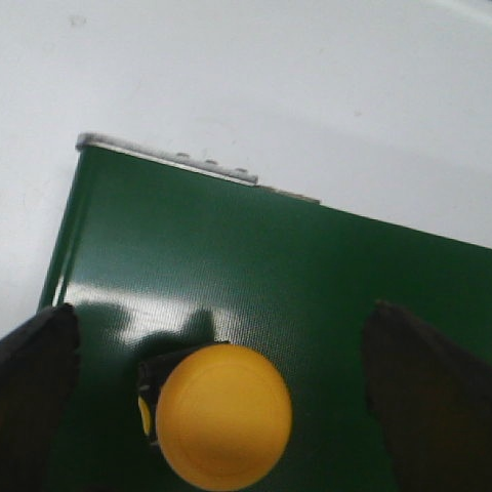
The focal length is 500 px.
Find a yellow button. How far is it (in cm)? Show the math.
Position in the image: (223, 410)
Edge pixels: (156, 417), (291, 417)
Apparent size = 291 - 156 = 135 px
Real size ≈ 3.6 cm
Depth = focal length × real size / apparent size = 500 × 3.6 / 135 = 13.3 cm
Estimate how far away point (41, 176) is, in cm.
27.1
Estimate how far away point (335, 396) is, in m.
0.220
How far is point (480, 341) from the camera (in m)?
0.241
